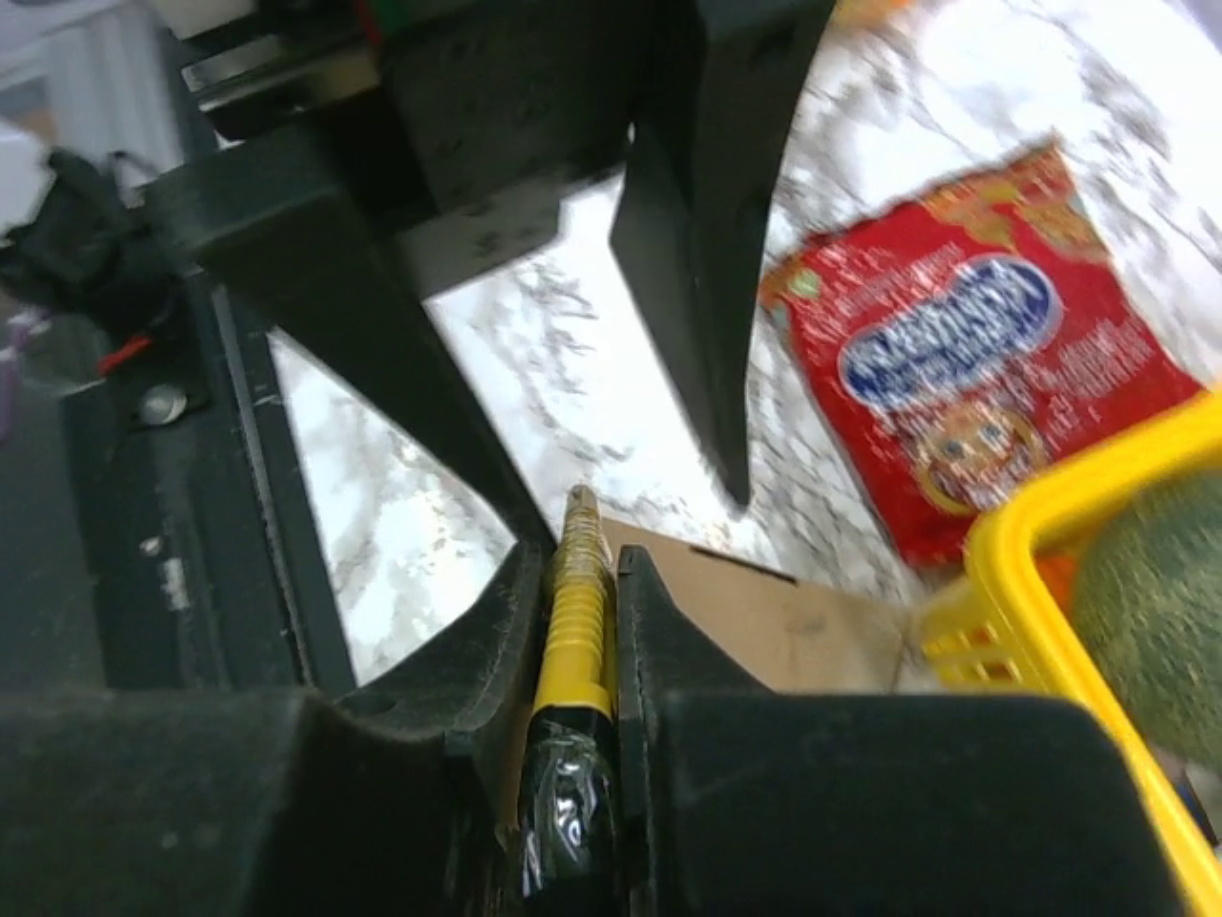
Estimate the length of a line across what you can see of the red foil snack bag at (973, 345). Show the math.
True size ~ 18.3 cm
Endpoints: (834, 429), (1108, 264)
Size in the image = sqrt((1108 - 834)**2 + (429 - 264)**2) = 320 px
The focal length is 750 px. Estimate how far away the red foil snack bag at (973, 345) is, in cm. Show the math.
Depth = focal length * true size / size in the image = 750 * 18.3 / 320 = 42.9 cm
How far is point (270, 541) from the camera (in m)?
0.508
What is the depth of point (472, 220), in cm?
15.1
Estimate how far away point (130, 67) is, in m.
0.623
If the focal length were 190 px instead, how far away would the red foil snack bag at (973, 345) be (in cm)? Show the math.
Depth = focal length * true size / size in the image = 190 * 18.3 / 320 = 10.9 cm
